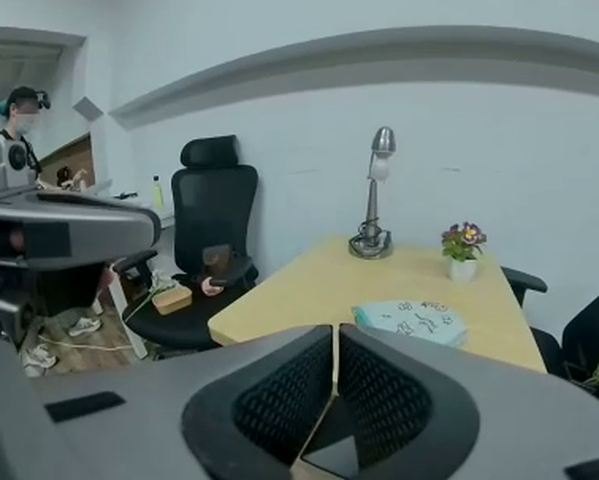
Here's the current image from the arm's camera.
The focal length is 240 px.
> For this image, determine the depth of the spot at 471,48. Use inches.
22.8
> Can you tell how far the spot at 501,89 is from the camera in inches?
23.0
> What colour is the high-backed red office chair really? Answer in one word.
Black
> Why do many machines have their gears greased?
Grease reduces friction and wear between the moving teeth.
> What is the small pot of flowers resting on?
The wooden-topped table
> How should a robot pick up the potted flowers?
Grip the pot gently, keeping it upright
